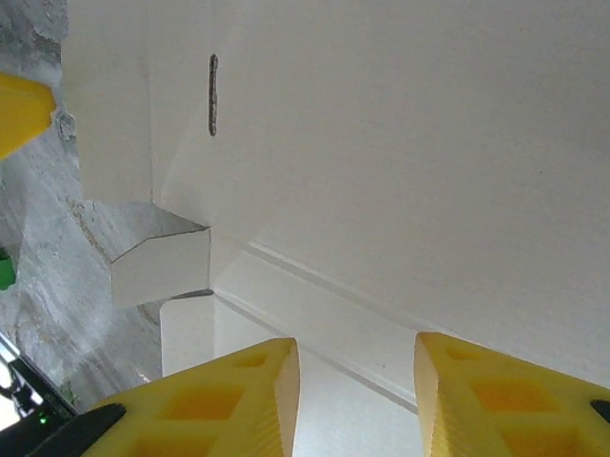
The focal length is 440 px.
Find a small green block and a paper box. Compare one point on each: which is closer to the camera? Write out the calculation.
Small green block: at (2, 278), depth ~ 42.2 cm
Paper box: at (422, 123), depth ~ 15.9 cm
Depths: 15.9 < 42.2
Answer: paper box
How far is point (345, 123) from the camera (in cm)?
17.8
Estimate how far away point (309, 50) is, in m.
0.18
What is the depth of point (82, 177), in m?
0.24
